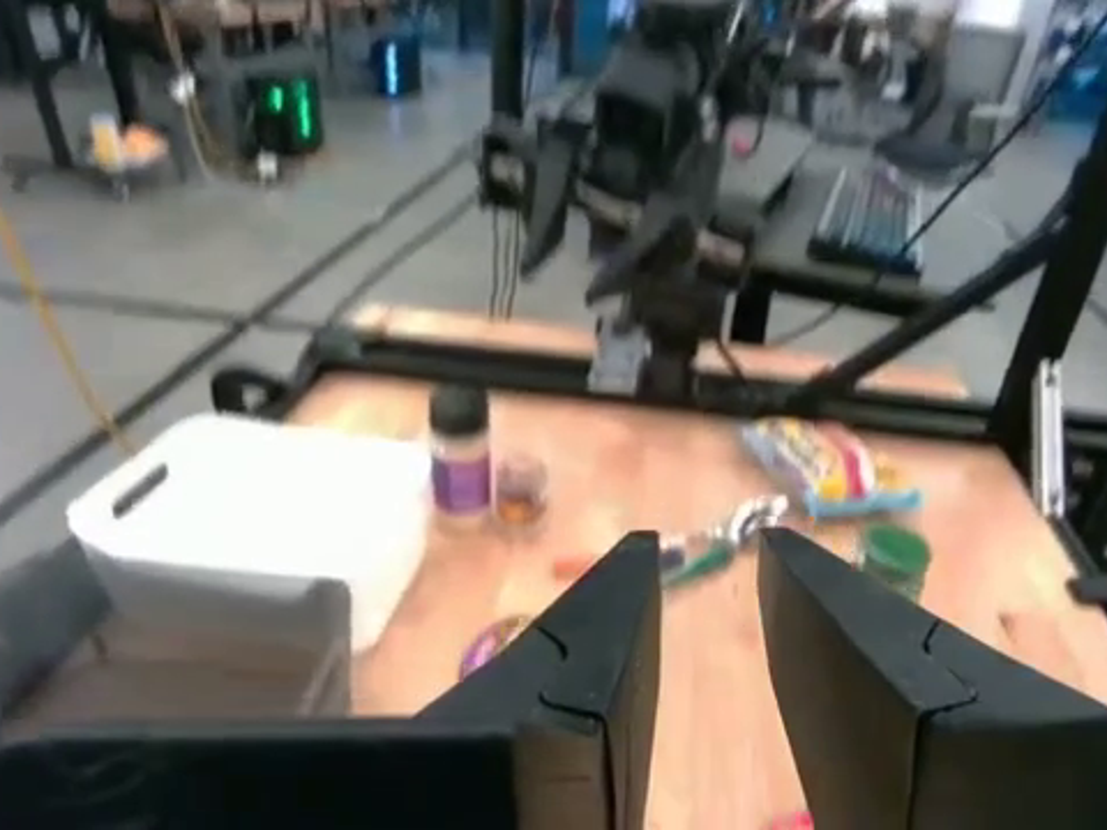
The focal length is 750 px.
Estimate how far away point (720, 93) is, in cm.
50.6
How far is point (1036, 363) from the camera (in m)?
0.726
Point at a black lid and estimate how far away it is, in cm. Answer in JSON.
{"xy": [457, 402], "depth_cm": 54.8}
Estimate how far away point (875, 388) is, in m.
0.825
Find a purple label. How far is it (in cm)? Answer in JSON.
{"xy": [457, 476], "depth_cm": 56.5}
